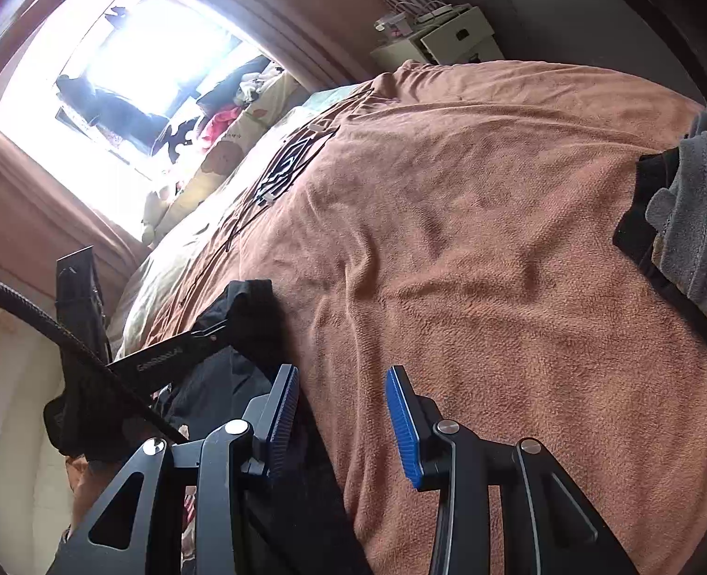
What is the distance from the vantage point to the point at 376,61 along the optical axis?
106.1cm

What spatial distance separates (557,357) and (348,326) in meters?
0.158

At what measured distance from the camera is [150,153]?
1.260 m

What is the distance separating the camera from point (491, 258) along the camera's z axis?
0.173m

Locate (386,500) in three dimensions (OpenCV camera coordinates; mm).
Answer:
(21, 120, 133)

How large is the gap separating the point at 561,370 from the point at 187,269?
942 millimetres

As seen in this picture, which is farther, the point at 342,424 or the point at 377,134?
the point at 377,134

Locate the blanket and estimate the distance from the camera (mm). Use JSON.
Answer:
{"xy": [485, 264], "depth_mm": 174}

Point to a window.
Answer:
[135,64]

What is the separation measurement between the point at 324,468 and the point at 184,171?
5.383ft

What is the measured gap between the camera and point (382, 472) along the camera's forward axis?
14.6 centimetres

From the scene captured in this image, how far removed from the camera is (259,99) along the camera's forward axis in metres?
1.126

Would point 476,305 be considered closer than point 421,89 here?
Yes

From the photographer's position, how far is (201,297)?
20.72 inches

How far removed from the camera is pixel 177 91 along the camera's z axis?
4.981 feet

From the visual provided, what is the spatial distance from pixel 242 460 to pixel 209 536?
2.9cm

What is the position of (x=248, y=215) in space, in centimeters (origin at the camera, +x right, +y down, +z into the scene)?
(-22.2, -15.5, 58.1)

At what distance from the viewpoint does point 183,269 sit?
0.835m
